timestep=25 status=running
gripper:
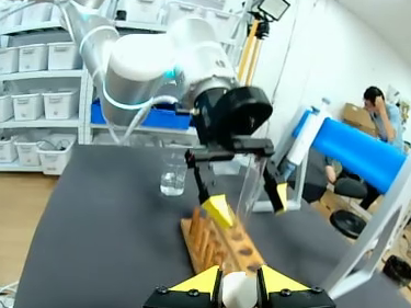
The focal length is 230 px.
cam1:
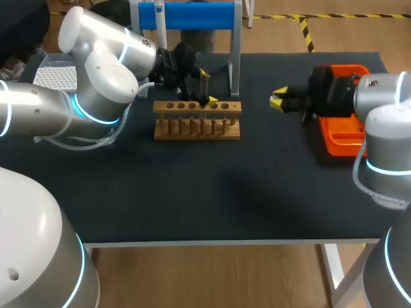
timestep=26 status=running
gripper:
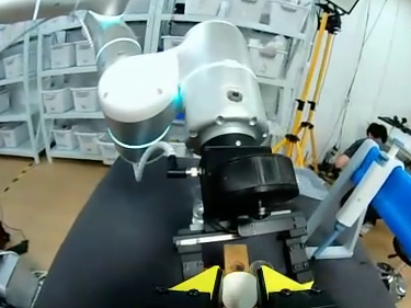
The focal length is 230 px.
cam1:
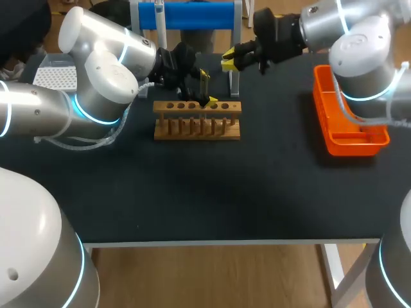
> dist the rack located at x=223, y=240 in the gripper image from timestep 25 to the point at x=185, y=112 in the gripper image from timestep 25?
18.9 cm.
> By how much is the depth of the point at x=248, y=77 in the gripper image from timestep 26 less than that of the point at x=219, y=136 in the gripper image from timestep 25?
4.5 cm.
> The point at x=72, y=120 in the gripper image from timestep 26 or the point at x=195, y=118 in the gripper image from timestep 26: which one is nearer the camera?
The point at x=195, y=118 in the gripper image from timestep 26.
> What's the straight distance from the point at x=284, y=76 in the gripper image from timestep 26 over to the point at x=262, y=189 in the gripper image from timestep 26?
216.0 cm.
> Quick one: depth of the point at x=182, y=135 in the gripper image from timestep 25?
244.4 cm.
